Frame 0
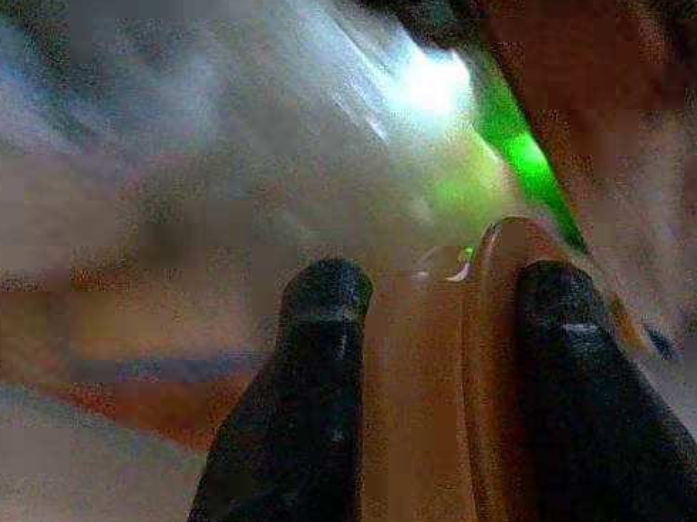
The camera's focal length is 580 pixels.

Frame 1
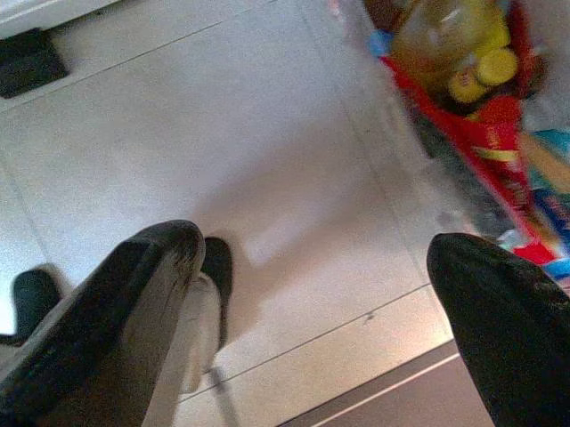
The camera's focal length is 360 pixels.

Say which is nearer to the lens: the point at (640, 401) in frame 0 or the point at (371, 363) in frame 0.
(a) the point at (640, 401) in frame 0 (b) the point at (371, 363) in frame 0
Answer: a
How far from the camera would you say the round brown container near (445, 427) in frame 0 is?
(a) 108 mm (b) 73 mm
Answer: b
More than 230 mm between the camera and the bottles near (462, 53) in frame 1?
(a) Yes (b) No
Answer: a
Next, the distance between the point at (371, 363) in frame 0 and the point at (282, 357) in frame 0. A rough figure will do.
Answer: 16 mm
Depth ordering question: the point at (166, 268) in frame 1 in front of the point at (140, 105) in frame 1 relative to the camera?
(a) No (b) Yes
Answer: b
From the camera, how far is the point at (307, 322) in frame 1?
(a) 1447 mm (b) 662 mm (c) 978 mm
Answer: b
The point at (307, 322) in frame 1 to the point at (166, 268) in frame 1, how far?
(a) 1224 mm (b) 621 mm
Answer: b
